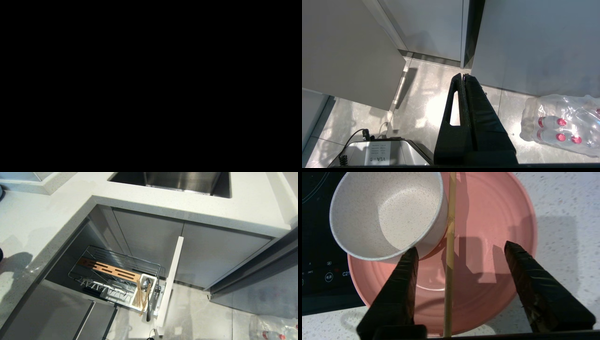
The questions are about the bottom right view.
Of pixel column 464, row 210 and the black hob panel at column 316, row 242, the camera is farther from the black hob panel at column 316, row 242.
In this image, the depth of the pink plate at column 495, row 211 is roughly 16.9 cm.
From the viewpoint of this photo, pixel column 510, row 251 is 11.5 cm away.
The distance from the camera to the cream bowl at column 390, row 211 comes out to 19.2 cm.
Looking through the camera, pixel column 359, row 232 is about 16.4 cm away.
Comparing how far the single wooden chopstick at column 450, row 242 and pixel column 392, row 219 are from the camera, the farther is pixel column 392, row 219.
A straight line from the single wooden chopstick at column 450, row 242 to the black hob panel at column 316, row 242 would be 20.6 cm long.
